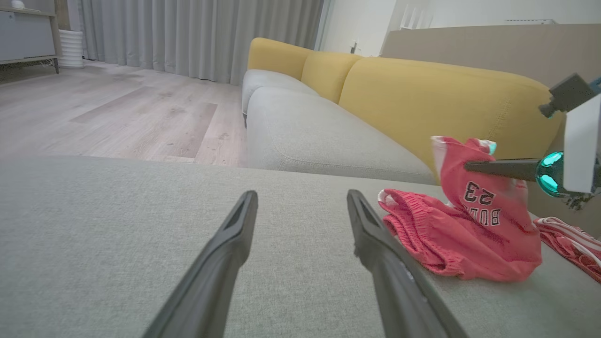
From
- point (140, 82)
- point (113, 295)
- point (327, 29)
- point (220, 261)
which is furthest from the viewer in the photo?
point (327, 29)

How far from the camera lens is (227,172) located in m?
0.381

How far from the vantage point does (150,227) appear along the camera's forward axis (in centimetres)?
23.0

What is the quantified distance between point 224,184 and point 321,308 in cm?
21.6

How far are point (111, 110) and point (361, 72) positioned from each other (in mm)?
1633

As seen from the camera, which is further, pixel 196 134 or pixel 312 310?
pixel 196 134

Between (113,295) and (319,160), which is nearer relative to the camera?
(113,295)

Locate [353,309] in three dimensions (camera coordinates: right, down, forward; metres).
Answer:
(0.046, 0.113, 0.198)

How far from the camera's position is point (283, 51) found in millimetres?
2503

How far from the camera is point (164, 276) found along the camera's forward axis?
188 mm

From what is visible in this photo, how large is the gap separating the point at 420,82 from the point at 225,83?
9.811 feet

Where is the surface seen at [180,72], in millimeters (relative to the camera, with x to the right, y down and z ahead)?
(-1636, -1465, 3085)

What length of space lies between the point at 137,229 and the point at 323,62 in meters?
2.091

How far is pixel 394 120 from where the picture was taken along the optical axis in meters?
1.035

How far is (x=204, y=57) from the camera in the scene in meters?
3.052

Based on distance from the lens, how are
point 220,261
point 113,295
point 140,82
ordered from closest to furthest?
point 220,261, point 113,295, point 140,82

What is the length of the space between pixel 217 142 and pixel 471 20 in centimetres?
168.4

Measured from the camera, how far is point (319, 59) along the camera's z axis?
209.5 cm

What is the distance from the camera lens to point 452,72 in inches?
32.07

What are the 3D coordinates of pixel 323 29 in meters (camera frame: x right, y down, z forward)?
(0.310, -2.014, 3.031)

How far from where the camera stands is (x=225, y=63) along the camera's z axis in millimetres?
3168

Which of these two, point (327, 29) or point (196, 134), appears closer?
point (196, 134)

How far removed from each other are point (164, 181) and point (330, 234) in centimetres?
23.5
